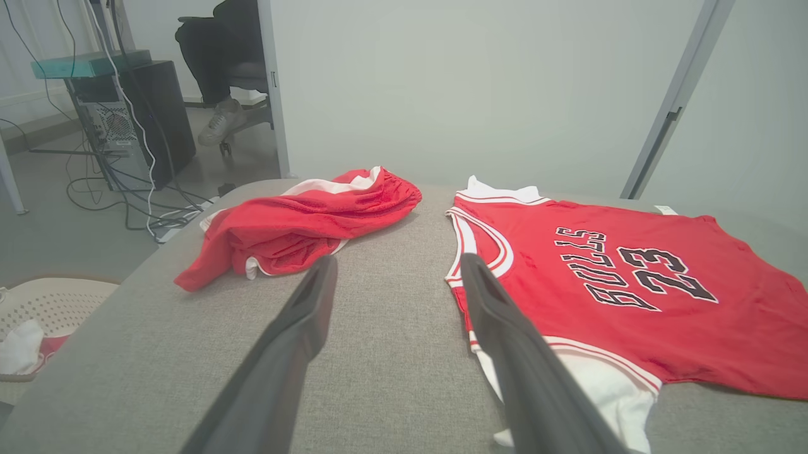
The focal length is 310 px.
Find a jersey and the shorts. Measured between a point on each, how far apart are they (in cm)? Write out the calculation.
Jersey: at (618, 284), depth ≈ 33.5 cm
Shorts: at (303, 227), depth ≈ 31.1 cm
Difference in the image plane ≈ 34.2 cm
Depth difference = 33.5 - 31.1 = 2.4 cm
Distance = sqrt(difference in the image plane^2 + depth difference^2) = sqrt(34.2^2 + 2.4^2) = 34.3 cm
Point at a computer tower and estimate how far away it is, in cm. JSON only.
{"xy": [127, 120], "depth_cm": 111.2}
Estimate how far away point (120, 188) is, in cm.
125.2
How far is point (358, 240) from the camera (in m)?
0.385
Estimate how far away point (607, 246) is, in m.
0.395
